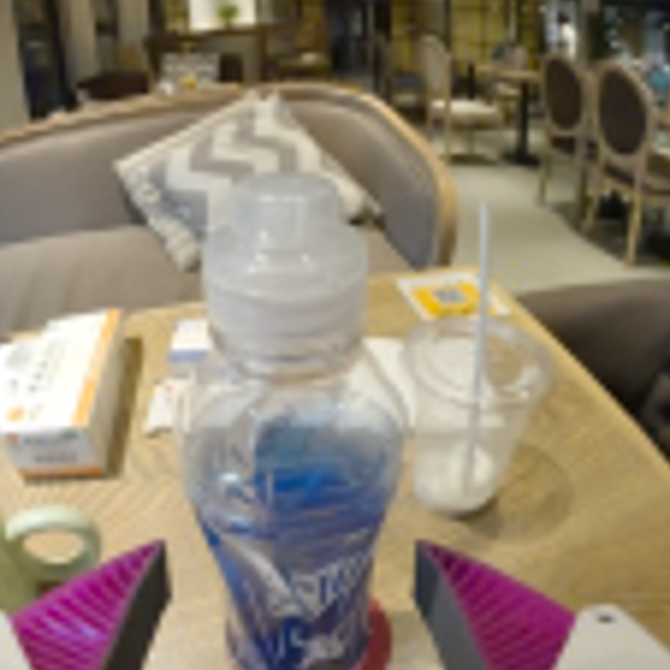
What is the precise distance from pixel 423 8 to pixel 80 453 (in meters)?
6.454

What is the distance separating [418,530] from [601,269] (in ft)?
8.025

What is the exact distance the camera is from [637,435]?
376 millimetres

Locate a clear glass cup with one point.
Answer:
(465, 418)

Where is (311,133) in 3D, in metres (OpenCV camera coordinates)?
(-0.055, -0.524, 1.276)

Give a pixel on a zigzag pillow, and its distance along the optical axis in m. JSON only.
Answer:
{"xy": [240, 151], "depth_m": 1.137}

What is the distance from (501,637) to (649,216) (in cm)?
376.8

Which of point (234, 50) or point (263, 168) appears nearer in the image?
point (263, 168)

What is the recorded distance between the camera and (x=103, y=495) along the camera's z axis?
1.090 feet

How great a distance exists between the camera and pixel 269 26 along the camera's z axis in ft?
15.170

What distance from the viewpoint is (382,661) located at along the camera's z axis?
0.780 ft

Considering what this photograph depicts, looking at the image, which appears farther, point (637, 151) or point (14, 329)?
point (637, 151)

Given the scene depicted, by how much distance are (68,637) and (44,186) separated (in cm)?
146.5

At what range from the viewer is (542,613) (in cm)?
9.8

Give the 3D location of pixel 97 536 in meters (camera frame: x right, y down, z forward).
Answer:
(-0.133, 0.115, 0.257)

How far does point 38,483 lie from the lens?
0.336m

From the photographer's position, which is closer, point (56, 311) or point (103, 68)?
point (56, 311)

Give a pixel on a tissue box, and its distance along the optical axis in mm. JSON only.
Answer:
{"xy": [32, 388], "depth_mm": 350}

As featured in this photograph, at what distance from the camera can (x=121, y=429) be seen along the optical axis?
0.390 m

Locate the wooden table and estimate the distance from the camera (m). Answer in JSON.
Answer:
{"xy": [637, 524], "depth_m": 0.302}

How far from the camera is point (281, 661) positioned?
18.2 cm

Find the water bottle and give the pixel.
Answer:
(293, 453)
